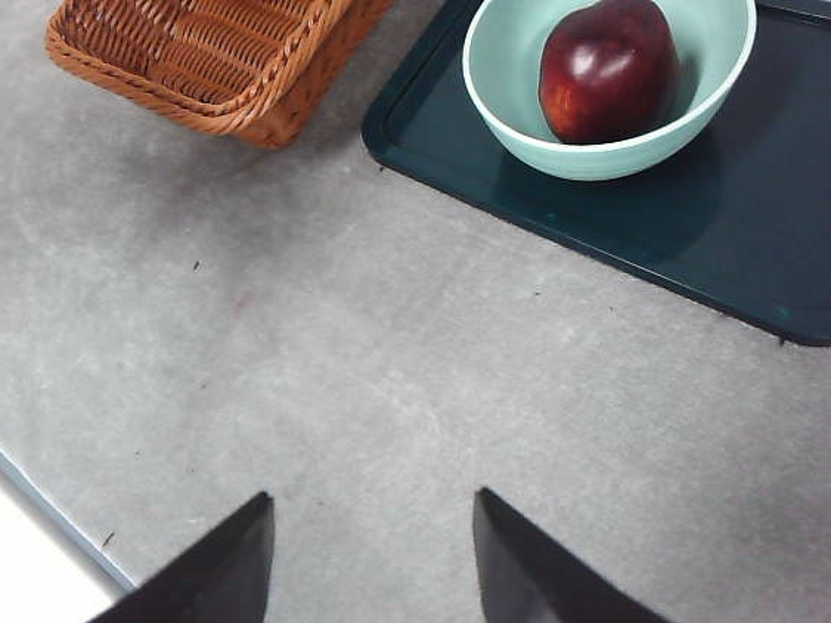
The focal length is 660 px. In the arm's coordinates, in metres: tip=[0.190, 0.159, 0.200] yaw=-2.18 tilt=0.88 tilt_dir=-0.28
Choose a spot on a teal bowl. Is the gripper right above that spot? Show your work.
Teal bowl: at (600, 160)
Spot straight below the gripper: (523, 600)
Gap right in the image ~ 0.055 m
Gap up in the image ~ 0.166 m
Image right, in the arm's axes = (cos(yaw), sin(yaw)) = (cos(-2.18), sin(-2.18)) = (-0.572, -0.820)
Image up, in the arm's axes = (-sin(yaw), cos(yaw)) = (0.820, -0.572)
Move = gap right * image right + gap up * image up = 0.055 * (-0.572, -0.820) + 0.166 * (0.820, -0.572) = (0.105, -0.140) m
New position = tip + move = (0.190, 0.159) + (0.105, -0.140) = (0.295, 0.019) m
Distance to move = sqrt(0.105**2 + (-0.140)**2) = 0.175 m
Lined up (within 0.02 m)? 0.175 >= 0.02, so no
